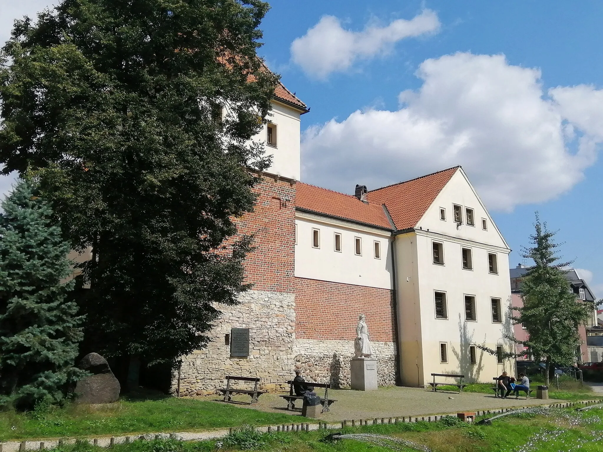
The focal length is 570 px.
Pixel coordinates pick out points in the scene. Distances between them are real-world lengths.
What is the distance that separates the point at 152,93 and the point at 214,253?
5048 mm

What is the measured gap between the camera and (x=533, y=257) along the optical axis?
27656mm

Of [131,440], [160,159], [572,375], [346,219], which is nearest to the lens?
[131,440]

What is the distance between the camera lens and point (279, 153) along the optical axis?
2178 cm

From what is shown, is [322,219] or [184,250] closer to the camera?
[184,250]

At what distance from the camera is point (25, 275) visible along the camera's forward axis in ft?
39.3

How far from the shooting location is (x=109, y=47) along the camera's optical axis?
1502cm

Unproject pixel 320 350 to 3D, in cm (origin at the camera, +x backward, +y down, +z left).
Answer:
(-2384, 522, -78)

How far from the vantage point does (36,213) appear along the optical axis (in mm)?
12648

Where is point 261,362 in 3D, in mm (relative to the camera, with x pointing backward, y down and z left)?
(-19547, 4693, 1376)

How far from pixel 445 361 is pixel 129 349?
18.0 metres

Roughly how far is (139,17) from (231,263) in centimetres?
735

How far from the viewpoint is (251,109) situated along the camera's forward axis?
683 inches

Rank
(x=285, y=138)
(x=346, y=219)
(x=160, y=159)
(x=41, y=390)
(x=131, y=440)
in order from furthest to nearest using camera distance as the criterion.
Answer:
1. (x=346, y=219)
2. (x=285, y=138)
3. (x=160, y=159)
4. (x=41, y=390)
5. (x=131, y=440)

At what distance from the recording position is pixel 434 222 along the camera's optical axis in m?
29.5

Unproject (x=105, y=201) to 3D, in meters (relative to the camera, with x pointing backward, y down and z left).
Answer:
(-14.34, -0.62, 4.92)

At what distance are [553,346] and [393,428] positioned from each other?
16.7m

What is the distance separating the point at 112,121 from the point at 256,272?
7849 millimetres

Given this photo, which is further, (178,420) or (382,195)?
(382,195)

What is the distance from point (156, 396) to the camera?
623 inches

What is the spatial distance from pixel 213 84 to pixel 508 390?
15.8 metres

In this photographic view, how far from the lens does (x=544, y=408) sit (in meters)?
17.2

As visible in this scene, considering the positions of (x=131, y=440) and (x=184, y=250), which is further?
(x=184, y=250)
